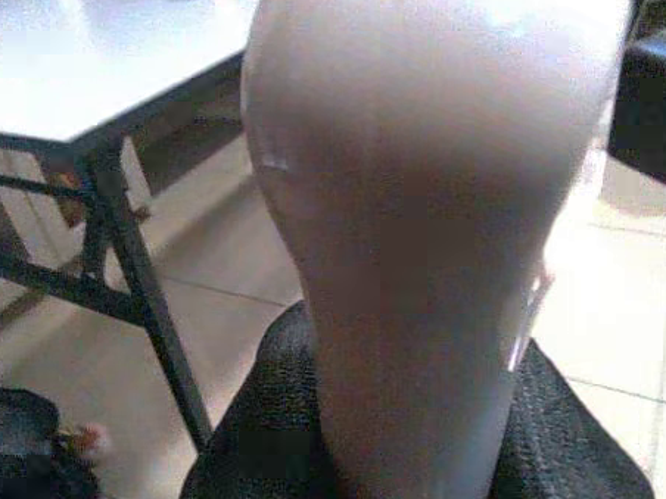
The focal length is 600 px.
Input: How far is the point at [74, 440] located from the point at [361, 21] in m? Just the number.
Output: 1.077
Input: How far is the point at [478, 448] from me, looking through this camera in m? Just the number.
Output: 0.056
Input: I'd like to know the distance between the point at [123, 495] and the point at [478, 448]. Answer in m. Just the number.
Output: 1.022
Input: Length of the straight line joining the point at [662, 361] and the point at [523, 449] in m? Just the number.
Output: 1.100
